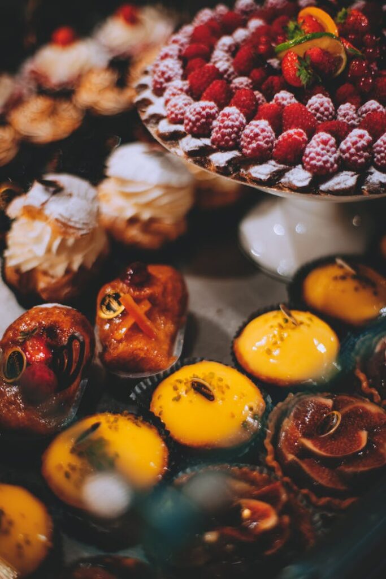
Question: Give me the width of the paper cupcake liner located at (194, 453), please.
A: 33.8 cm
B: 8.7 cm
C: 17.1 cm
D: 4.4 cm
Answer: B

Question: Give me the width of the yellow glazed tart located at (104, 454), please.
A: 14.2 cm
B: 3.9 cm
C: 2.0 cm
D: 7.4 cm
Answer: D

Question: Give me a length estimate for the fig slice located at (337, 444).
A: 6.0 cm
B: 1.5 cm
C: 2.4 cm
D: 3.8 cm
Answer: D

Question: How long is the dried citrus slice located at (317, 42), measured along its longest visible side?
A: 4.9 cm
B: 0.7 cm
C: 2.6 cm
D: 1.3 cm
Answer: A

